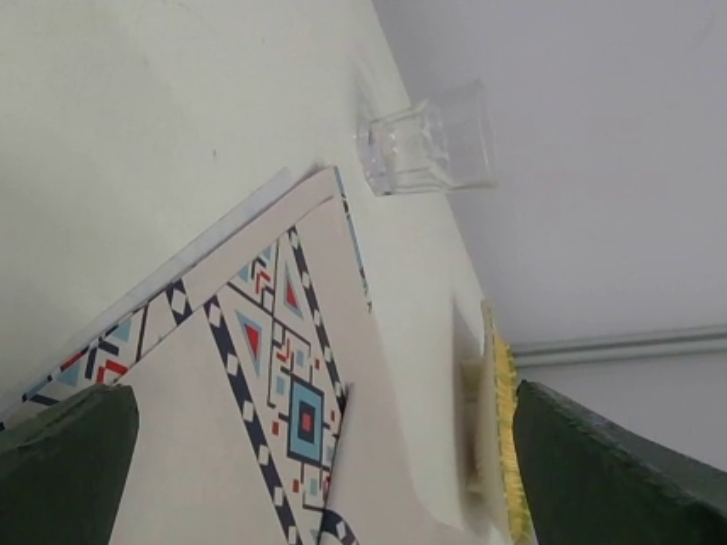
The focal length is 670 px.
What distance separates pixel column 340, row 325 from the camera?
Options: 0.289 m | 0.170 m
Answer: 0.289 m
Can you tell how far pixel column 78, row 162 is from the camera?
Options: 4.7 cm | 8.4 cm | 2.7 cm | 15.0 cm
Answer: 15.0 cm
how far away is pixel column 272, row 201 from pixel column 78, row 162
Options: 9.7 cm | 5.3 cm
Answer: 9.7 cm
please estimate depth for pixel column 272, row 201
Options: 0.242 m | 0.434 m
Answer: 0.242 m
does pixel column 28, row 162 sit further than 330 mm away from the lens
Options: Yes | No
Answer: No
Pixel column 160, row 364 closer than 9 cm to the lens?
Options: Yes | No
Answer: No
